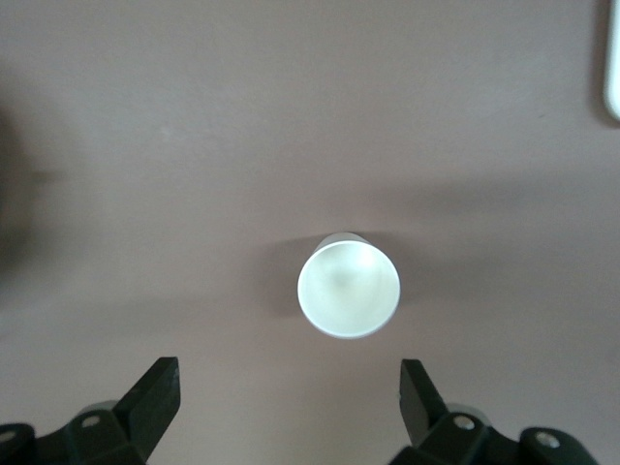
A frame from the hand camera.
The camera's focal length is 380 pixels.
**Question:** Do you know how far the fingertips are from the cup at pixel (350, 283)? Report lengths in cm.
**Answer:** 20.7 cm

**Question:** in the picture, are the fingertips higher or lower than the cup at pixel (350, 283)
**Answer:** lower

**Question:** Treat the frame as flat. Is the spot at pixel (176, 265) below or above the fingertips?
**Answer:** above

